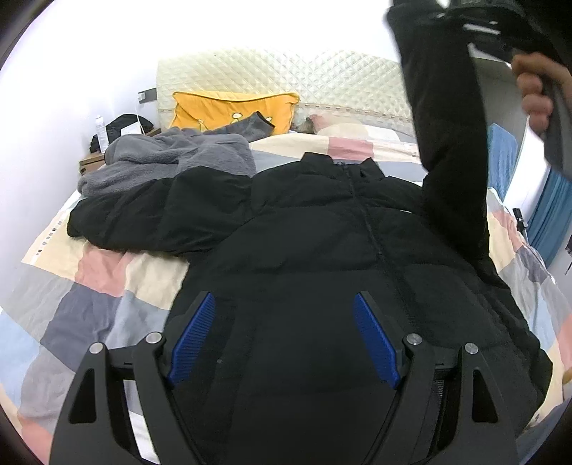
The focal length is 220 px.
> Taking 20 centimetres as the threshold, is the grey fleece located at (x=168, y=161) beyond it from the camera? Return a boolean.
True
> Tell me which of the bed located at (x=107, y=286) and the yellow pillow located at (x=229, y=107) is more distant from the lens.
The yellow pillow.
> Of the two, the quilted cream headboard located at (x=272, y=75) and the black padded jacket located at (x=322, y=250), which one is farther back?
The quilted cream headboard.
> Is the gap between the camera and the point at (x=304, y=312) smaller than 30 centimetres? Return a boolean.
True
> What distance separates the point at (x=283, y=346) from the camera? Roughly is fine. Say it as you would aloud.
Twenty centimetres.
